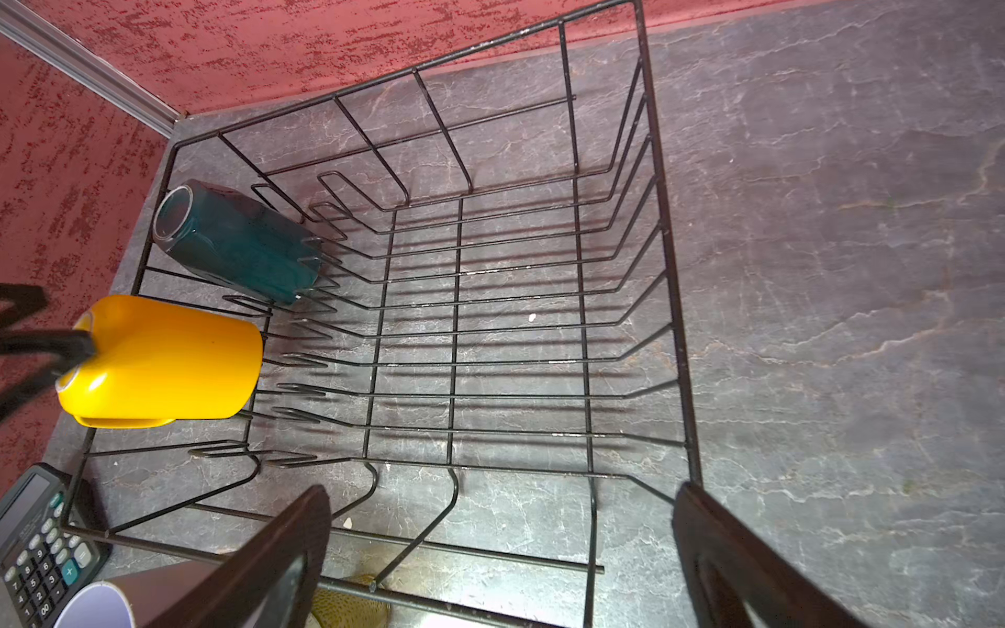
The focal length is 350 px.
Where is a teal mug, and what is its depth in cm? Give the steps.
Pixel: (239, 239)
Opposite edges: (218, 283), (259, 202)
Apparent span = √((259 − 218)² + (283 − 202)²) = 91 px
Real span ≈ 7.6 cm
Distance = focal length × real span / apparent span = 350 × 7.6 / 91 = 29.2 cm
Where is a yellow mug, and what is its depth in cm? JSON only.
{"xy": [163, 359], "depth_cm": 24.8}
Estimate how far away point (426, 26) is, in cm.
41.2
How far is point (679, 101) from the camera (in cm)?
32.6
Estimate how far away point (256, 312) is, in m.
0.42
